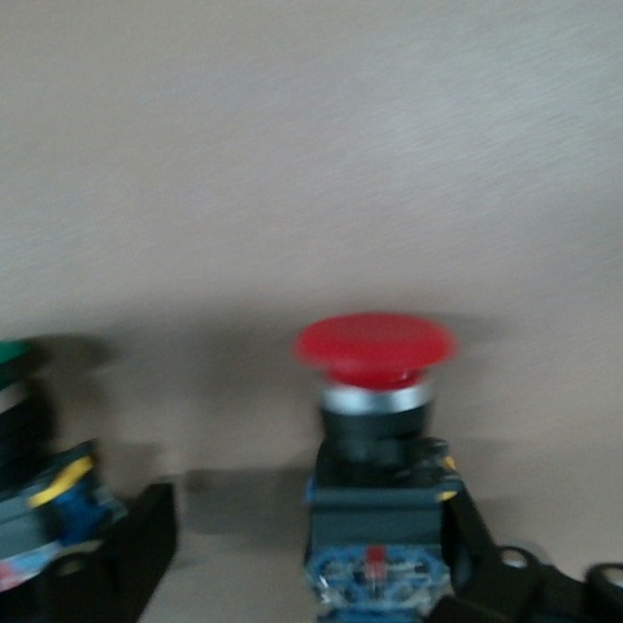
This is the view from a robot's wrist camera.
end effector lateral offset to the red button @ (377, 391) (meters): 0.020 right
